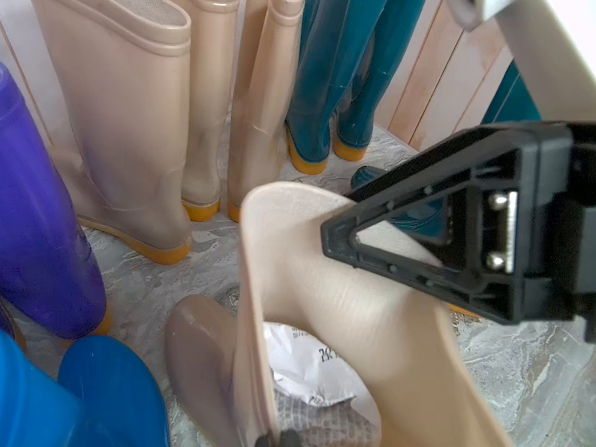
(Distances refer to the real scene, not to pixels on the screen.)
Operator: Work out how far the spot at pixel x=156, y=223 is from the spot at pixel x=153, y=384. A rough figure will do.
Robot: Approx. 0.15 m
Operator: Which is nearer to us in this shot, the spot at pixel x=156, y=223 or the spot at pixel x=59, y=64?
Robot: The spot at pixel x=59, y=64
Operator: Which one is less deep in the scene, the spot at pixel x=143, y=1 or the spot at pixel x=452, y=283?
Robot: The spot at pixel x=452, y=283
